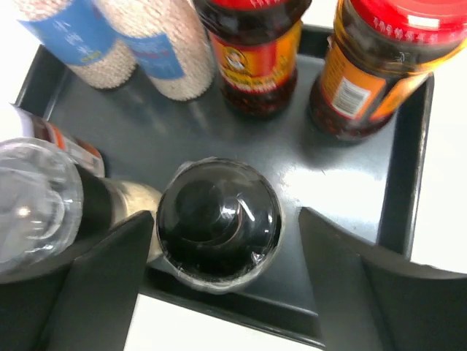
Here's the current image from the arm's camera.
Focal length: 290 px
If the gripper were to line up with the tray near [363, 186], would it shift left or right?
Right!
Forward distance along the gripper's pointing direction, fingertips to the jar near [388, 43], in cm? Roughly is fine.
4 centimeters.
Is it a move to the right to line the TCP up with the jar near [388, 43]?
Yes
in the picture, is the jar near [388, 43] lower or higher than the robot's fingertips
In the picture, the jar near [388, 43] appears higher than the robot's fingertips.
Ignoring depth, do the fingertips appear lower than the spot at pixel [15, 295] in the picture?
No.
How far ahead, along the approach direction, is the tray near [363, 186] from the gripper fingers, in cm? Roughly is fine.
6 centimeters more.
